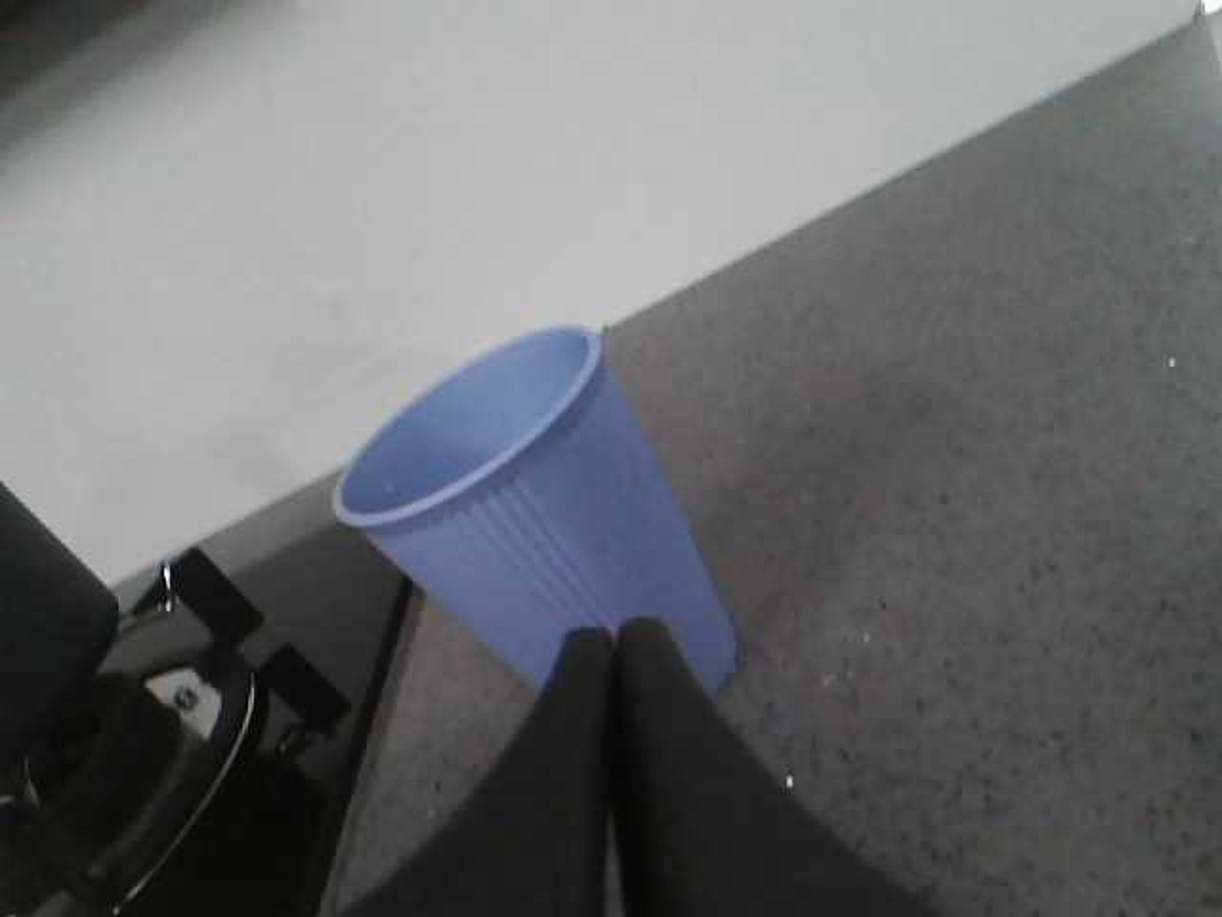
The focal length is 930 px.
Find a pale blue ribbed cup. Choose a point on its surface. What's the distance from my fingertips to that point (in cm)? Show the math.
Where the fingertips would meet: at (624, 692), depth: about 11.7 cm
Pale blue ribbed cup: at (516, 491), depth: about 21.9 cm
Forward = object depth - fingertip depth = 21.9 - 11.7 = 10.2 cm
Right of the fingertips: about -2.5 cm
Down from the fingertips: about -1.9 cm
Straight-line distance = sqrt(forward^2 + right^2 + down^2) = sqrt(10.2^2 + (-2.5)^2 + (-1.9)^2) = 10.7 cm
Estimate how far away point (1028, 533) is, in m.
0.266
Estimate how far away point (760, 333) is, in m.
0.477
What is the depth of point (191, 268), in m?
0.565
